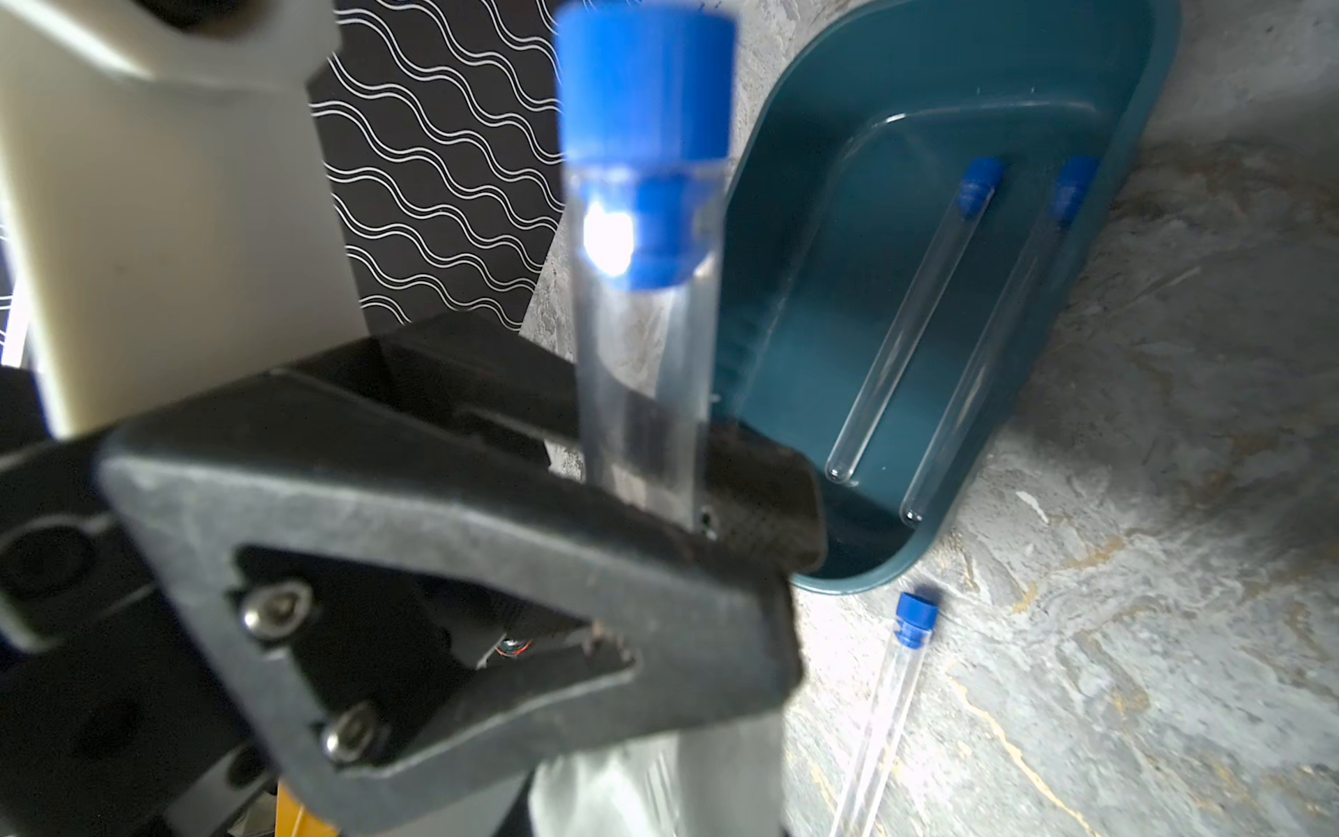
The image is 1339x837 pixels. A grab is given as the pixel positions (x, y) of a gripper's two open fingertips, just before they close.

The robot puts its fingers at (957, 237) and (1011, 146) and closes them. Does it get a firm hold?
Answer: Yes

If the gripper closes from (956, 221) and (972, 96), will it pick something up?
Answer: No

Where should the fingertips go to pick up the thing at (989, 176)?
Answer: [[962, 156], [1000, 227]]

